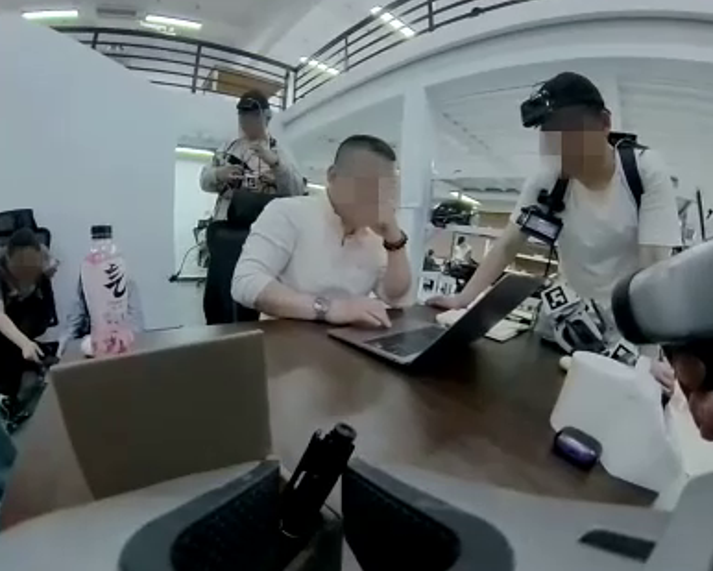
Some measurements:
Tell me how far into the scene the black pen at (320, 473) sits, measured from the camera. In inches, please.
3.7 in
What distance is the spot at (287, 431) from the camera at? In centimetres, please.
26.3 cm
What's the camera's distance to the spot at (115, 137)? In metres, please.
1.492 m
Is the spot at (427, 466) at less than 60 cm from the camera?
yes
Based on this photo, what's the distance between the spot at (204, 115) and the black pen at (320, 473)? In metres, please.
4.324 m
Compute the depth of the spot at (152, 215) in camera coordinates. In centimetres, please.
181.5 cm
